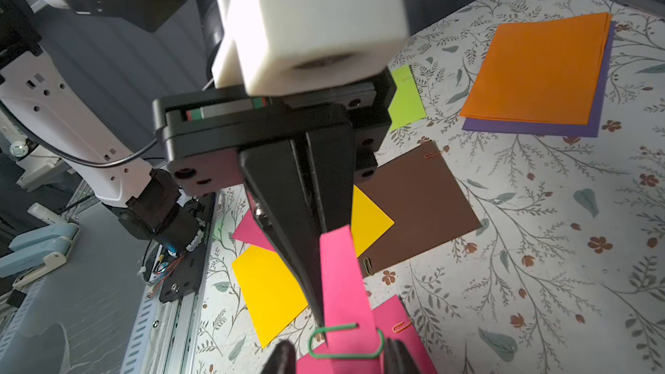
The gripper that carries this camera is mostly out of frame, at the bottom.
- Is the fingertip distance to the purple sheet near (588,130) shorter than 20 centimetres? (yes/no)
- No
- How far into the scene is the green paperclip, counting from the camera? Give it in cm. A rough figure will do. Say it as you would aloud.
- Ten centimetres
